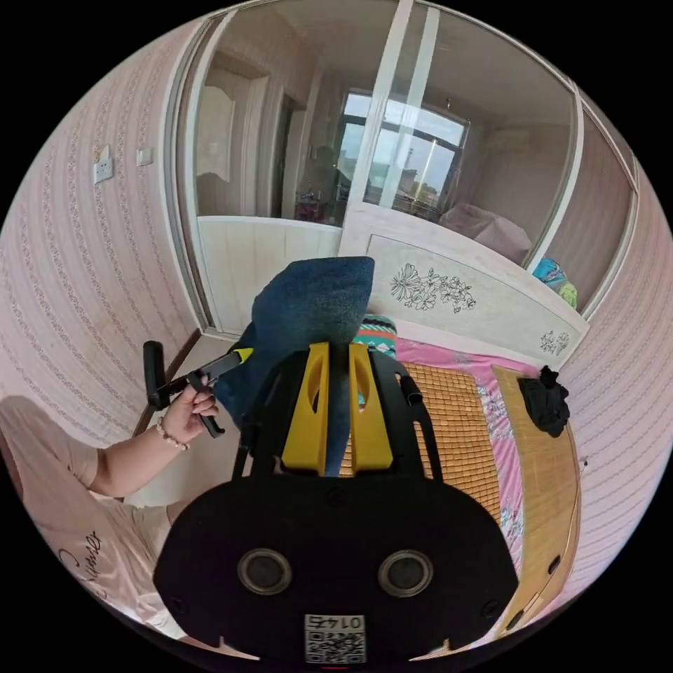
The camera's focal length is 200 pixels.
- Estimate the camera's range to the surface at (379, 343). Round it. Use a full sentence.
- The distance from the camera to the surface at (379, 343) is 0.70 m.
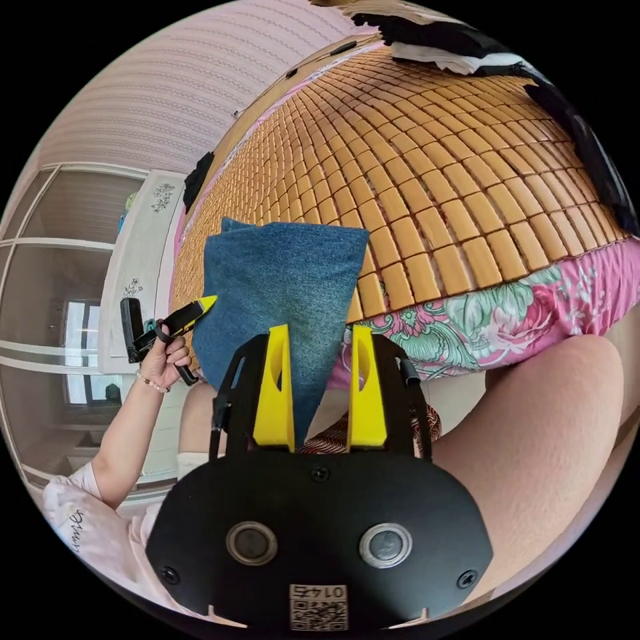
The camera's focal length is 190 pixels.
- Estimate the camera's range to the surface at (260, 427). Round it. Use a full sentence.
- The distance from the camera to the surface at (260, 427) is 0.06 m.
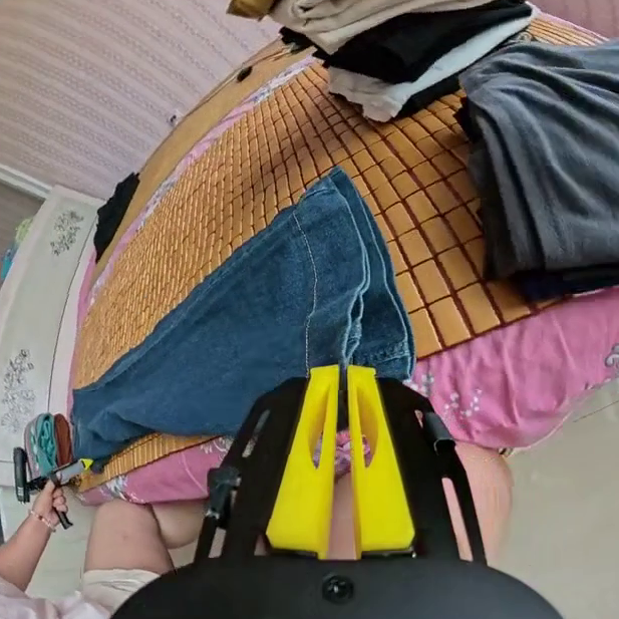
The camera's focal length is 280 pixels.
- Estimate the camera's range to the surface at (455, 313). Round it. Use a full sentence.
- The distance from the camera to the surface at (455, 313) is 0.21 m.
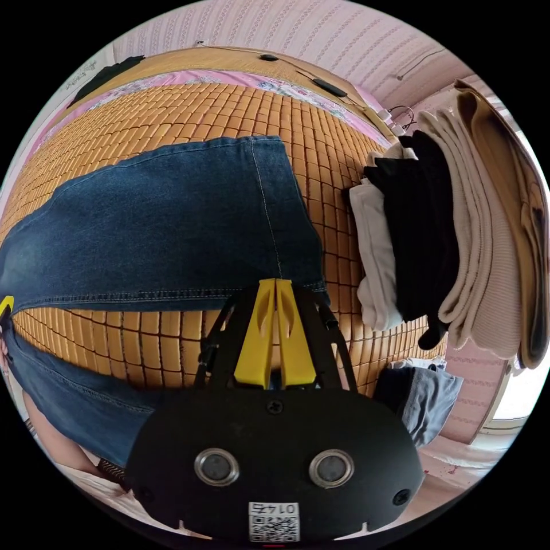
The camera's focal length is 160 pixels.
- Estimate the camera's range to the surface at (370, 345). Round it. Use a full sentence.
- The distance from the camera to the surface at (370, 345) is 0.23 m.
